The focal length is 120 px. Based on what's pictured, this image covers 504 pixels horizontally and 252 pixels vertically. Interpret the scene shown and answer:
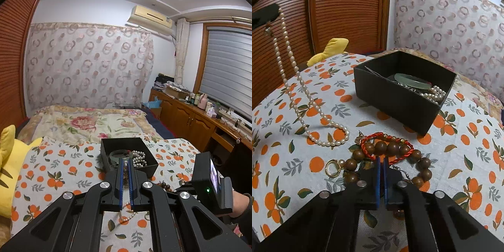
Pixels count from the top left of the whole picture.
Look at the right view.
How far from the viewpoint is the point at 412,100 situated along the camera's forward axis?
0.126m

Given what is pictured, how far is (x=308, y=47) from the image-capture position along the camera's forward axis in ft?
1.914

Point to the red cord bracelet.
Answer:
(410, 153)

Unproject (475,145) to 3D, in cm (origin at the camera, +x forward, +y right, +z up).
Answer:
(14.3, 15.7, -3.0)

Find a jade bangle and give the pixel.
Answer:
(411, 81)

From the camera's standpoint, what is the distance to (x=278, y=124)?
16.4cm

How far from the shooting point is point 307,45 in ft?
1.857

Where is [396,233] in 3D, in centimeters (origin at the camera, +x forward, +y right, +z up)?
(8.2, 1.7, -10.6)

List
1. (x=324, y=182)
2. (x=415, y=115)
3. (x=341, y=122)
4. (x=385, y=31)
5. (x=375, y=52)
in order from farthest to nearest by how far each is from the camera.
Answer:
(x=385, y=31), (x=375, y=52), (x=341, y=122), (x=415, y=115), (x=324, y=182)

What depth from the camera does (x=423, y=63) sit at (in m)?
0.198

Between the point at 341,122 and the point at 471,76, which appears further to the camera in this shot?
the point at 471,76

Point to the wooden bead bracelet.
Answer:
(392, 149)

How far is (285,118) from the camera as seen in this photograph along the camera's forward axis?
0.565ft

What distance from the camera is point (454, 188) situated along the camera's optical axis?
0.108 metres

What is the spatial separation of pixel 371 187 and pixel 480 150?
0.591 ft

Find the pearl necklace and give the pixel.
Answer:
(305,90)

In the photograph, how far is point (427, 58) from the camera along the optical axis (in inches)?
42.20

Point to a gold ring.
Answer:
(333, 168)

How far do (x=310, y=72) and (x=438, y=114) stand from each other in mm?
339

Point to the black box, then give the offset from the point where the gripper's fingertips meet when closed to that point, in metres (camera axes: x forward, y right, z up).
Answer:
(398, 101), offset (0.015, 0.019, 0.072)

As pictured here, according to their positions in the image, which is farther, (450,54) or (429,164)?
(450,54)

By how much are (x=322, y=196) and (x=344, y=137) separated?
9.5 cm

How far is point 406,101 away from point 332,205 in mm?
125
